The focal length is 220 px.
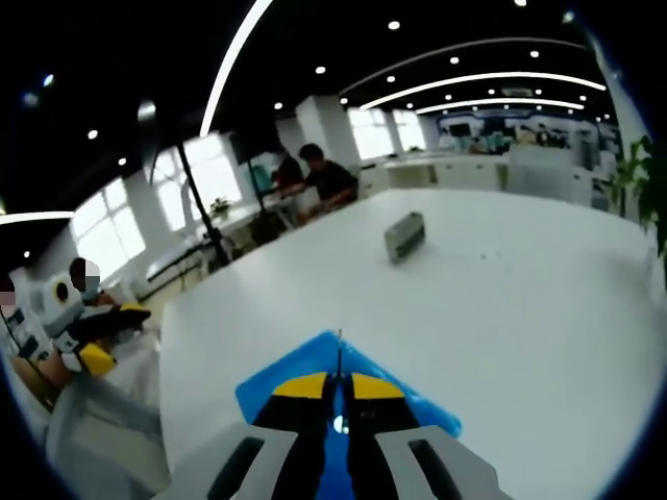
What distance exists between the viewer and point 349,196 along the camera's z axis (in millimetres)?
1987

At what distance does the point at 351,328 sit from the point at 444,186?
258.1cm

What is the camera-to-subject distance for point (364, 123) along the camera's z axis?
184.93 inches

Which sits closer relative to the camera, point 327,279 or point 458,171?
point 327,279

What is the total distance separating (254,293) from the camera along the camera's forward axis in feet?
1.55

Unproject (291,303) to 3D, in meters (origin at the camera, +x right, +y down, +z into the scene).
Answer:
(-0.082, 0.067, 0.398)

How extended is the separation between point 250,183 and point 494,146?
15.760 ft

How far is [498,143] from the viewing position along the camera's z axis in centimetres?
318.6

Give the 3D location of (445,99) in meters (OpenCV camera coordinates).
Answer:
(2.913, -4.475, 4.069)

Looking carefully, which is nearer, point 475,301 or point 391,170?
point 475,301

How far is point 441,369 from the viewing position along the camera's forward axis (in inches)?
7.86

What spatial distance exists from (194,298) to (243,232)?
226.8cm

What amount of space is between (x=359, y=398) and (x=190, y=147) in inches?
181.53

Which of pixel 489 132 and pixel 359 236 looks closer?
pixel 359 236

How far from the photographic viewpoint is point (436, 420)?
11.7 cm

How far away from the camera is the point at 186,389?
0.810ft

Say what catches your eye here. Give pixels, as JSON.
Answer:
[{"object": "tweezers", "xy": [338, 359]}]

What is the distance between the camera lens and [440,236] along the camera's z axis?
477 millimetres
